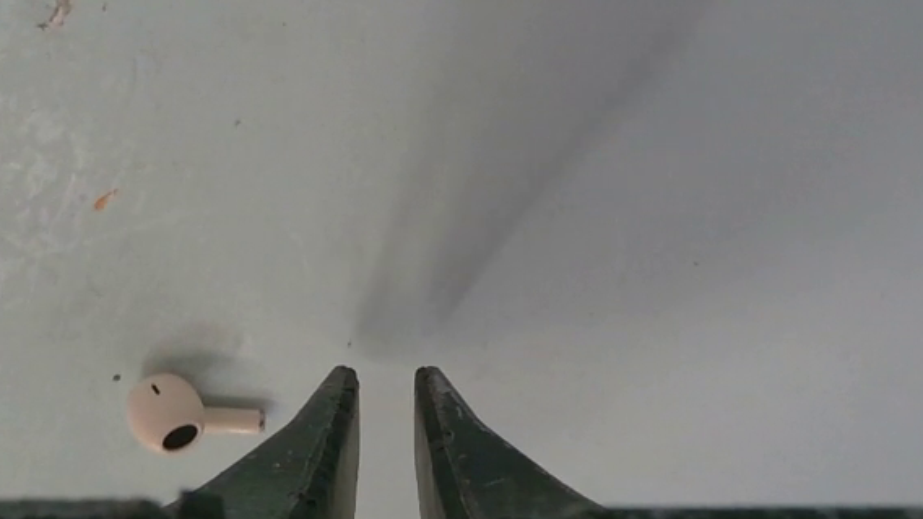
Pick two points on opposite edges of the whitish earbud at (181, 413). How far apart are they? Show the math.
Actual span: about 2.9 cm
Endpoints: (129, 413), (262, 413)
Apparent span = 262 - 129 = 133 px
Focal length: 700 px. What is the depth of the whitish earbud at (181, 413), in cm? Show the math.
Distance = focal length * actual span / apparent span = 700 * 2.9 / 133 = 15.3 cm
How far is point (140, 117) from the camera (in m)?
0.117
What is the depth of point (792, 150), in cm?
14.4
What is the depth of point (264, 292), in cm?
14.4
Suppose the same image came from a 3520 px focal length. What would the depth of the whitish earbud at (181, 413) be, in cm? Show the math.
Distance = focal length * actual span / apparent span = 3520 * 2.9 / 133 = 76.8 cm
